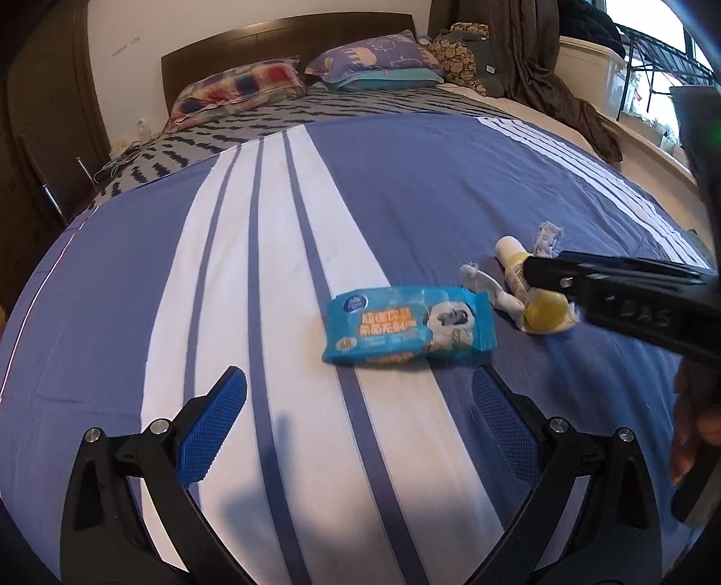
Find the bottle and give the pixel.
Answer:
[530,293]

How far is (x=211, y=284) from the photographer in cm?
21.8

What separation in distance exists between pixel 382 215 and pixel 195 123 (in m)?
1.181

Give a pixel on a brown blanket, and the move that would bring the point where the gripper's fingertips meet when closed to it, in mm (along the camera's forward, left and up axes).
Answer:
(563, 104), offset (550, -791, 768)

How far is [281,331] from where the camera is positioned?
0.180 meters

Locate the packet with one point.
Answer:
(408, 330)

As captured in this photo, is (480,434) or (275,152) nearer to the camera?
(480,434)

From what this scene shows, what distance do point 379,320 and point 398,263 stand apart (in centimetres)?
7.6

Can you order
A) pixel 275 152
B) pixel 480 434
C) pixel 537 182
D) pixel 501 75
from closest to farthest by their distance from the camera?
1. pixel 480 434
2. pixel 537 182
3. pixel 275 152
4. pixel 501 75

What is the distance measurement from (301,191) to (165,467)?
318 millimetres

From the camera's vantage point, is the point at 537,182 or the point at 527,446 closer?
the point at 527,446

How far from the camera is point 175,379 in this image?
0.156 metres

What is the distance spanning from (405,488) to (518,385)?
0.087 m

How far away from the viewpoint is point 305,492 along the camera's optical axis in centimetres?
11.0

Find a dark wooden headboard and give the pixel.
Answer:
(288, 35)

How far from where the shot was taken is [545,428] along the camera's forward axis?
6.1 centimetres

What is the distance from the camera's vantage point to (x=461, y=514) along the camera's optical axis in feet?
0.312

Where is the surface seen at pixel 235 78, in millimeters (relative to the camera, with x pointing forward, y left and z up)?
(866, 555, 943)

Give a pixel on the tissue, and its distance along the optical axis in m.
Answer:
(547, 236), 0.197 m

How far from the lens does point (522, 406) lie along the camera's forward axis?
0.242 ft

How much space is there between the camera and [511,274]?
0.179 metres

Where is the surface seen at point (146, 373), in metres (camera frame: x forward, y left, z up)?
(0.158, 0.164, -0.063)
